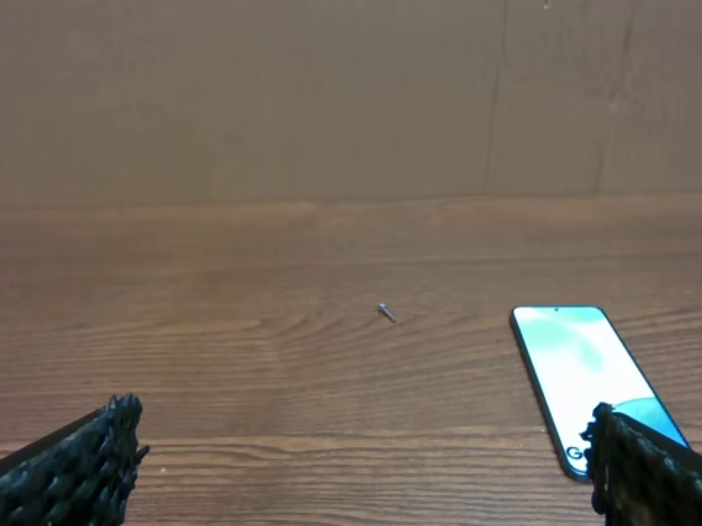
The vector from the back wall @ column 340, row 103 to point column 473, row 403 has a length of 38.5cm.
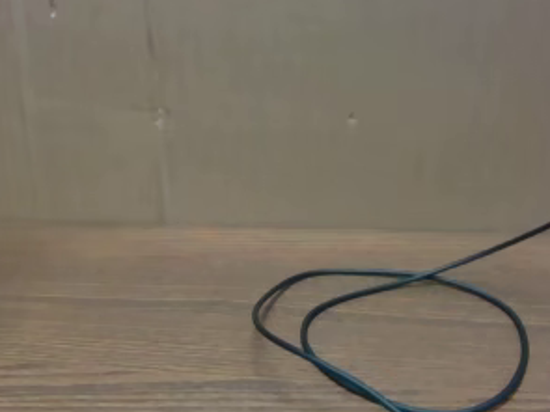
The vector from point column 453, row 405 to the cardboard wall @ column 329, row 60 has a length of 33.2cm.
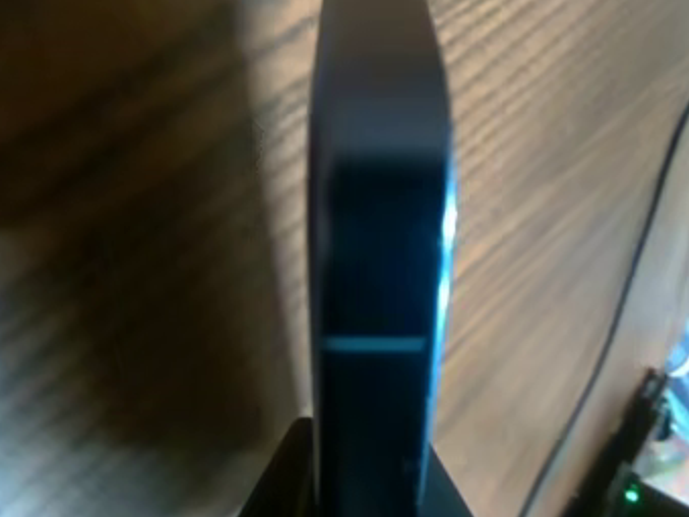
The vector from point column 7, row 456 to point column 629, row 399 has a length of 57.8cm.
